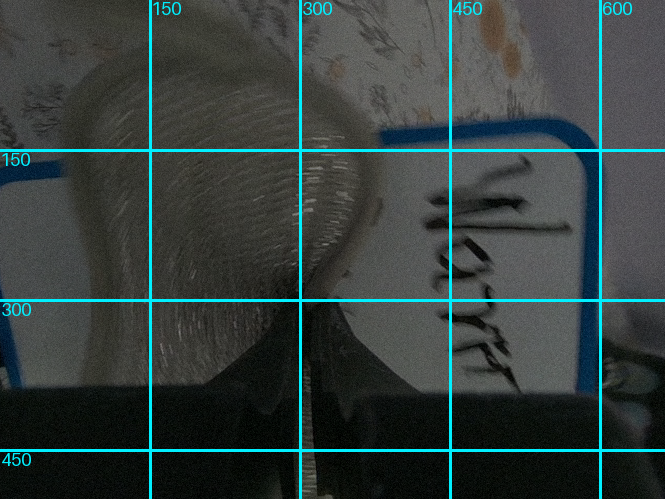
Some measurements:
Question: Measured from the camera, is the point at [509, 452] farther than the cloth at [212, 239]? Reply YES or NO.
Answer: NO

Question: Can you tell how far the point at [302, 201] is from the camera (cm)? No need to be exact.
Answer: about 13 cm

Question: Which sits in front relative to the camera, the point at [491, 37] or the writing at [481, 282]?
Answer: the writing at [481, 282]

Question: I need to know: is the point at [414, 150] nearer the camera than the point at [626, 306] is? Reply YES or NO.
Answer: YES

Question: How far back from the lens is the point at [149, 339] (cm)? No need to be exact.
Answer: about 14 cm

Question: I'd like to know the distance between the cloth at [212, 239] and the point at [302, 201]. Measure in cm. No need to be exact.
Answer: about 3 cm

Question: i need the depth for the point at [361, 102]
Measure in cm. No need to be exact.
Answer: about 29 cm

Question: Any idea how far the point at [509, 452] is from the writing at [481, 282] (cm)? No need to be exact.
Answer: about 12 cm

